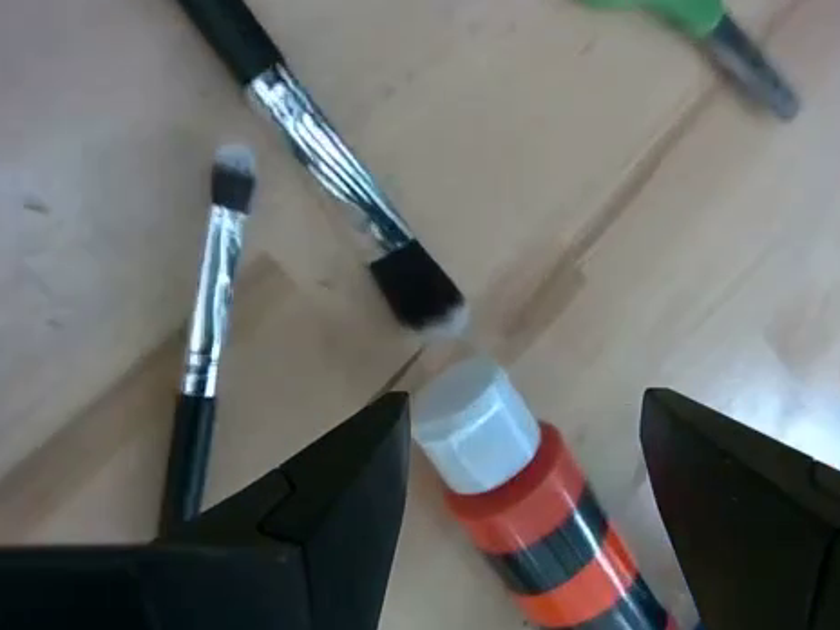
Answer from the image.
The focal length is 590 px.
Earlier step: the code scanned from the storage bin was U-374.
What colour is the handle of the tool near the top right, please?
Green
How much farther forward along the tool axis is the red-orange paint bottle at <505, 498> than the fingertips? (Unit: metres) Number only.
0.016
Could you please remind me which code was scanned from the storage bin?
U-374
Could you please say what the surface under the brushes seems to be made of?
Wood, by the look of it
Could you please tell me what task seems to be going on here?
The gripper seems to be reaching to pick up a striped bottle with a white cap.
